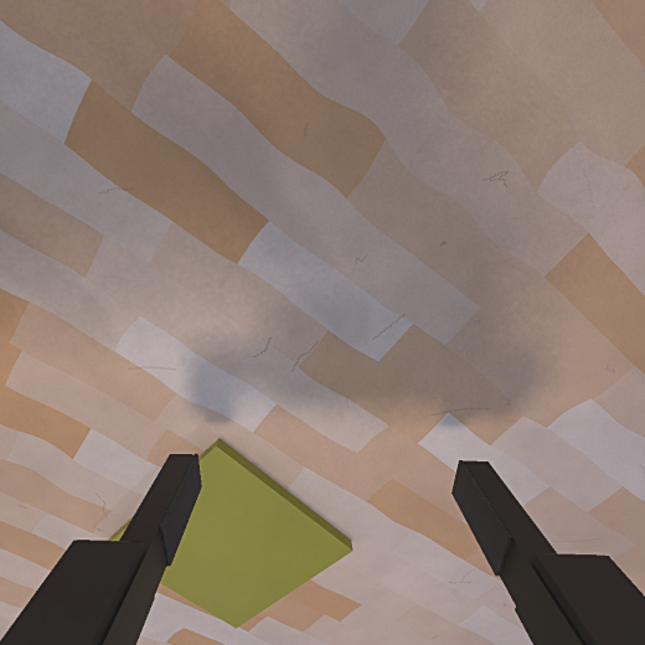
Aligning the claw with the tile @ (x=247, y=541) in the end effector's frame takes 4.2 cm left and 7.7 cm down.
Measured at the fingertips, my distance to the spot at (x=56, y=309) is 14.1 cm.
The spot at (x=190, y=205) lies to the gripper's left.
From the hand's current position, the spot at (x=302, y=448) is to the left.
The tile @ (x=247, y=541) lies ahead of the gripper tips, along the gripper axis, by 2.9 cm.
